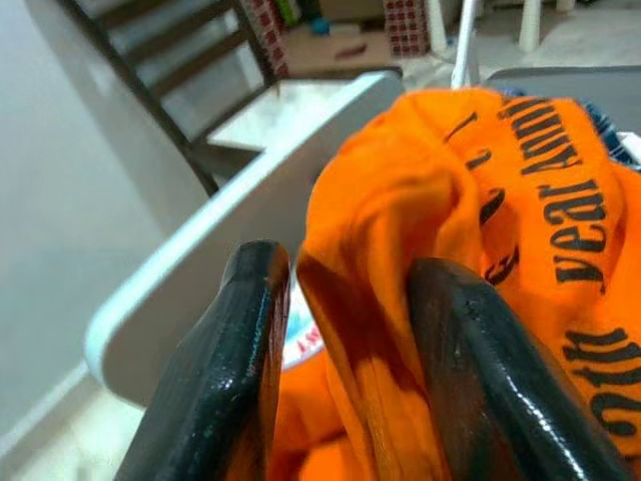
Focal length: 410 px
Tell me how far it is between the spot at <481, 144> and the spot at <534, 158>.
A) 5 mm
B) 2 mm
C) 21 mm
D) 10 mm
C
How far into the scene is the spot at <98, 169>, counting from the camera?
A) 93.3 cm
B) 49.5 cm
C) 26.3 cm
A
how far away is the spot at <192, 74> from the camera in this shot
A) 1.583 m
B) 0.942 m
B
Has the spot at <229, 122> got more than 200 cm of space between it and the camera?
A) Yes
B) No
B
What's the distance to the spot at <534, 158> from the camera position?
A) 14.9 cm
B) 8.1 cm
A
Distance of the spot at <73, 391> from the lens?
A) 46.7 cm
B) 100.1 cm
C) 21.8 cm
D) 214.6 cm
B
